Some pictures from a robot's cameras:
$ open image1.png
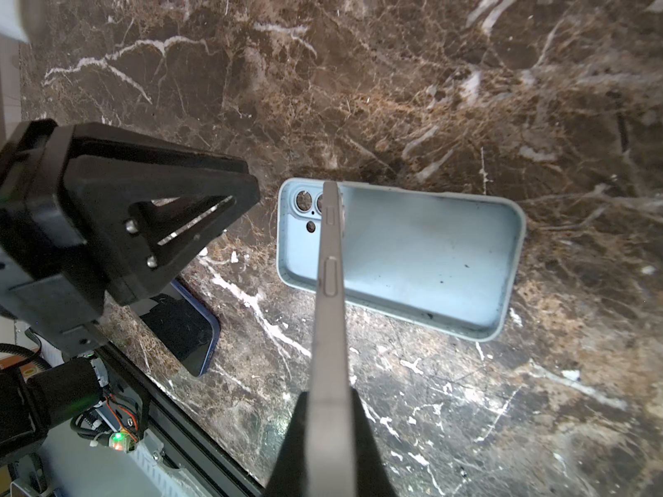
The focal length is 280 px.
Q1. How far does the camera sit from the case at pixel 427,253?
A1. 168 mm

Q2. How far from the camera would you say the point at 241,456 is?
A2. 273 mm

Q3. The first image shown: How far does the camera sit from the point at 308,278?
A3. 209 mm

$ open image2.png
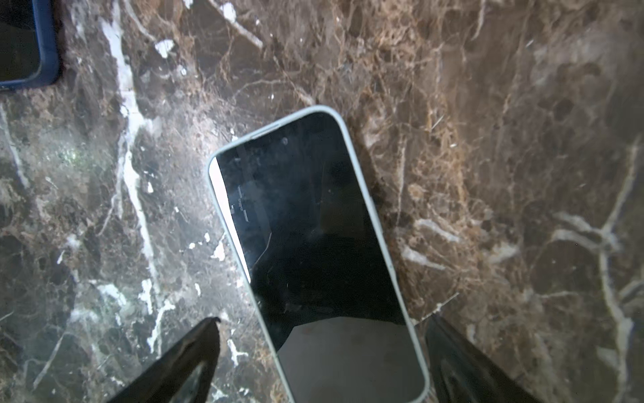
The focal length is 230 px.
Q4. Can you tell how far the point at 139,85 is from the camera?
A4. 123 mm

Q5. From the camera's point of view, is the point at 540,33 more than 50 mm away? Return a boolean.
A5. true

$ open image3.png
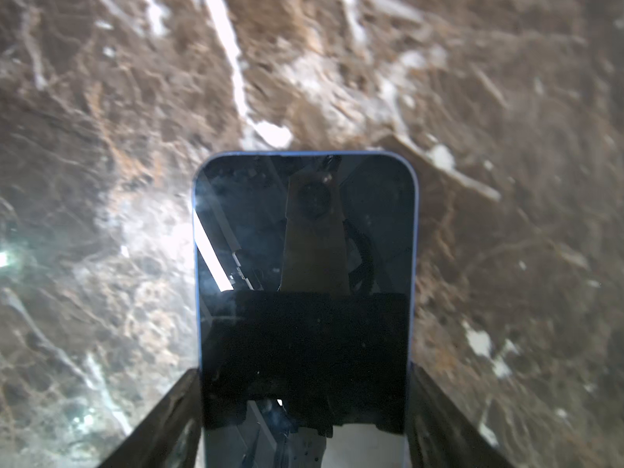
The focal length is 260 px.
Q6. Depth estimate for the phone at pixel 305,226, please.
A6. 89 mm

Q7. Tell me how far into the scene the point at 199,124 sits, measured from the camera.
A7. 89 mm

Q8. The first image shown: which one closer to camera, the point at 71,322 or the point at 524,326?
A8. the point at 71,322

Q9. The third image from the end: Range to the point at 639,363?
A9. 132 mm

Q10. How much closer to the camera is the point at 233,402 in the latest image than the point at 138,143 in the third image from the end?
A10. 46 mm

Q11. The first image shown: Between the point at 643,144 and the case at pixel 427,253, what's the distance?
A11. 101 mm

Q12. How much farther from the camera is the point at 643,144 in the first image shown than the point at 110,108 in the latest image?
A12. 33 mm

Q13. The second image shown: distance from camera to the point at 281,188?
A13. 109 mm

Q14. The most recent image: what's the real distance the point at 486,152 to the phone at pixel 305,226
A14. 66 mm

